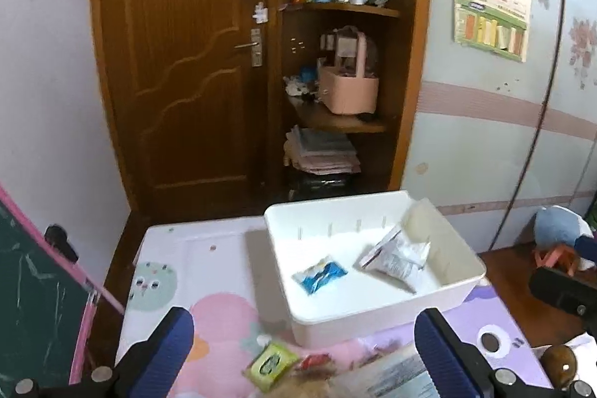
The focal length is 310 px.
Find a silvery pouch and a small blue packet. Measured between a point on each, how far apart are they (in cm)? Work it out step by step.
Silvery pouch: pixel (394, 257), depth ≈ 49.3 cm
Small blue packet: pixel (318, 277), depth ≈ 49.8 cm
Gap across the image ≈ 13.1 cm
Depth gap = 49.8 - 49.3 = 0.5 cm
Straight-line distance = √(gap across the image² + depth gap²) = √(13.1² + 0.5²) = 13.1 cm
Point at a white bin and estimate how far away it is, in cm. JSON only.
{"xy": [402, 315], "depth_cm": 41.7}
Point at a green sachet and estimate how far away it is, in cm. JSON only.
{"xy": [270, 363], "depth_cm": 38.1}
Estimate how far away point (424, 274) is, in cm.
53.1
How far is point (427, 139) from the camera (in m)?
1.019
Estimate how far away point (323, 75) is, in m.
1.112
